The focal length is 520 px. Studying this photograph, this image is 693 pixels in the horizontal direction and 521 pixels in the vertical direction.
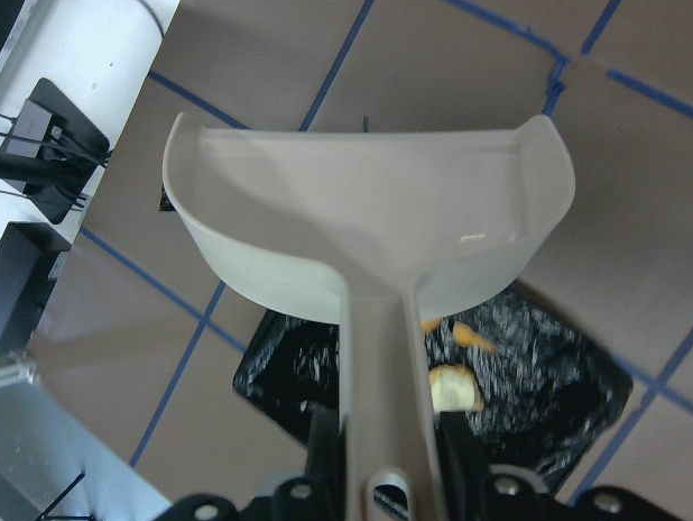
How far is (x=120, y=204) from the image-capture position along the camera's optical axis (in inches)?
28.19

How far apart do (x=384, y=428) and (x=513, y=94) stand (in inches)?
19.58

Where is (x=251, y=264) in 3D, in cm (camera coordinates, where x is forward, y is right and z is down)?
(19.3, -3.5, 0.1)

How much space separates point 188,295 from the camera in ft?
2.257

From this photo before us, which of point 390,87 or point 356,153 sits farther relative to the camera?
point 390,87

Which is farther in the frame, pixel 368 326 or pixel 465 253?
pixel 465 253

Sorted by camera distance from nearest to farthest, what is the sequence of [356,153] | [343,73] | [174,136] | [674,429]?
[174,136], [356,153], [674,429], [343,73]

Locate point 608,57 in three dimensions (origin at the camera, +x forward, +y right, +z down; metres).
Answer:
(0.529, 0.267, -0.207)

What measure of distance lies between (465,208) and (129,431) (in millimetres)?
637

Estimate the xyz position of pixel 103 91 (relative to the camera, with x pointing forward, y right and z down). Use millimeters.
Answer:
(808, -377, -263)

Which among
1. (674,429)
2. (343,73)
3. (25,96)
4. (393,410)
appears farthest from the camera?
(25,96)

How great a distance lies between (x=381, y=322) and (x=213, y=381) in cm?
56.2

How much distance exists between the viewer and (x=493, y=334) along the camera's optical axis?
55.3 cm

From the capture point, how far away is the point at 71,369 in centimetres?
75.4

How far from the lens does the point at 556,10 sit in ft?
1.777

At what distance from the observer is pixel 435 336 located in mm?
578

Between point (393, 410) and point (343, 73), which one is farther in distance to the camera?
point (343, 73)

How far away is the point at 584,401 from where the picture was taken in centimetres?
48.8

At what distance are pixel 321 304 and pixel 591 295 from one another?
429 millimetres

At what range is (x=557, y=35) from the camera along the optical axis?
54.3cm

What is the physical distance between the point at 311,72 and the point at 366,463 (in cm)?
56.3

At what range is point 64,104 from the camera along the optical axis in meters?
0.834

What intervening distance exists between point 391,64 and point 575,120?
210 millimetres
